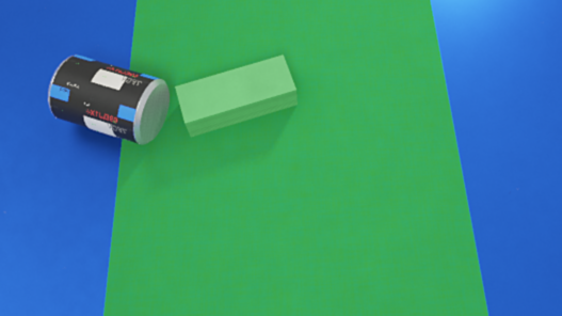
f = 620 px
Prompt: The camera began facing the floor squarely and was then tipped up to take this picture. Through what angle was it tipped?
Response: roughly 24°

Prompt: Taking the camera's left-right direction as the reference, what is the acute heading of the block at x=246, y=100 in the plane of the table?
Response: roughly 17°

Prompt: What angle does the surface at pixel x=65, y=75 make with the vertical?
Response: roughly 85°

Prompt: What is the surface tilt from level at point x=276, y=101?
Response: roughly 89°

